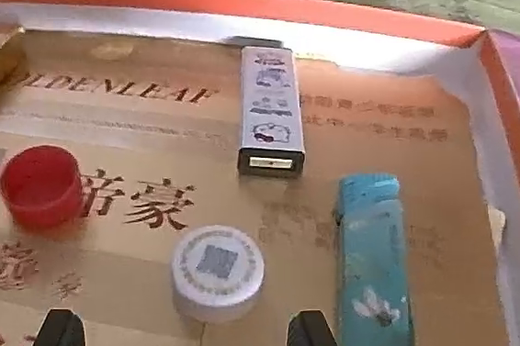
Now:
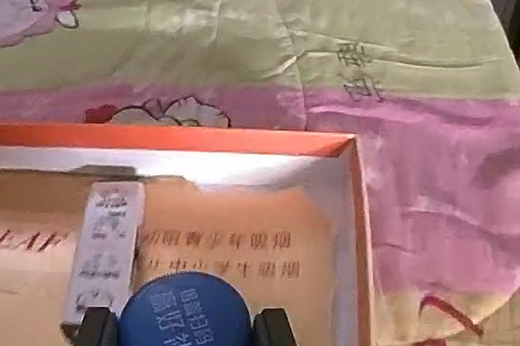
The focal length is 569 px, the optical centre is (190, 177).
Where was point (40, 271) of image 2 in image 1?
[196, 116]
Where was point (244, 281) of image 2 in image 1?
[399, 140]
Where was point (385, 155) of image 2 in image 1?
hidden
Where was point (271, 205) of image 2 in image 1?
[410, 86]
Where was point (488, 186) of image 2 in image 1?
out of view
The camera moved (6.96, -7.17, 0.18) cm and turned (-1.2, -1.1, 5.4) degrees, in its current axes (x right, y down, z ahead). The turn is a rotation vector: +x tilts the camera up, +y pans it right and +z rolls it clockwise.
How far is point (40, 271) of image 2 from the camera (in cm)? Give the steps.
Match in image 1: (196, 116)
Lens distortion: small
Corrected for the turn = (196, 116) rotated by (1.2, 1.1, -5.4) degrees = (201, 103)
Disparity in y = 103 - 271 = -168 px
Pixels from centre = 103 - 177 = -74 px
Depth = (focal length * move down - pixels from centre * move ahead) / disparity = (569 * (-7.17) - (-74) * 0.18) / (-168) = (-4079.73 - (-13.32)) / (-168) = -4066.41 / (-168) = 24.2 cm
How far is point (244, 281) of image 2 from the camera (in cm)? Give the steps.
Match in image 1: (399, 140)
Lens distortion: too large to triangulate
Depth ~ 22.7 cm
